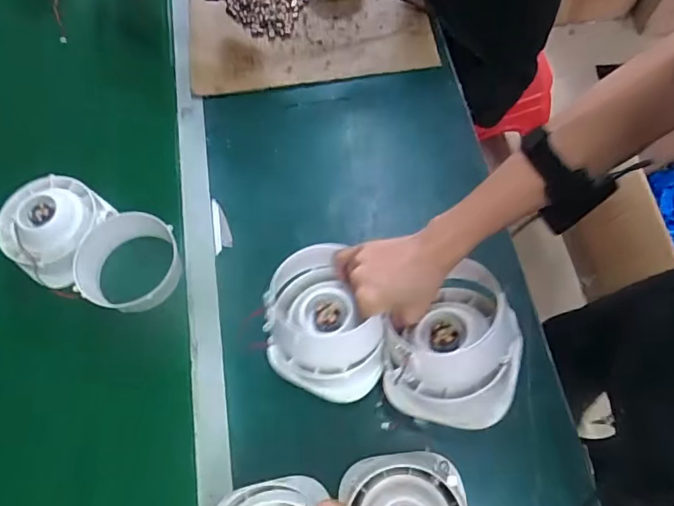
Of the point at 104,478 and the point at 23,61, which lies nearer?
the point at 23,61

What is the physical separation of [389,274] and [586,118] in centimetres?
21.2

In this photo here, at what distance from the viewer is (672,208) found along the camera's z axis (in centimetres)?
127.7

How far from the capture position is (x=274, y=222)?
716 mm

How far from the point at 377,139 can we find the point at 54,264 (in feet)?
1.532

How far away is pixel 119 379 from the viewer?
1052mm

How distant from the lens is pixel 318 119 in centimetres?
77.7

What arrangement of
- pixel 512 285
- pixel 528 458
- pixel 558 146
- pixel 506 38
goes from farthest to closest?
1. pixel 506 38
2. pixel 512 285
3. pixel 528 458
4. pixel 558 146

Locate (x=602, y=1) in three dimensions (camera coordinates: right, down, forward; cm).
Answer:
(85.2, -80.5, 162.9)

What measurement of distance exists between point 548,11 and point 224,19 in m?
0.546

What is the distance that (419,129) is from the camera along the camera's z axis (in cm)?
75.5

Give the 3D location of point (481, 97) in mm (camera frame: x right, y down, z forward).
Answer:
(278, -297, 981)

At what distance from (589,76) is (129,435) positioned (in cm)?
173.1

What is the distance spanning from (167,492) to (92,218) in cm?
70.3

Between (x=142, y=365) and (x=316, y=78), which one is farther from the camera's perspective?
(x=142, y=365)

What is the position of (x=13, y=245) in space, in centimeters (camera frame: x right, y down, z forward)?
(-41.4, -1.0, 67.9)

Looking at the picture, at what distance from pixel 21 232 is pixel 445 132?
58.1cm

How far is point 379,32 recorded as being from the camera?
2.751 ft

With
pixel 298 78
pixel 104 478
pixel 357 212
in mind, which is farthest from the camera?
pixel 104 478

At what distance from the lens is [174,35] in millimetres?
846

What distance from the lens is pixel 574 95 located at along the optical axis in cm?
172.1

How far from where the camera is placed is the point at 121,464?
1.068 meters

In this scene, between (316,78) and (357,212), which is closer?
(357,212)
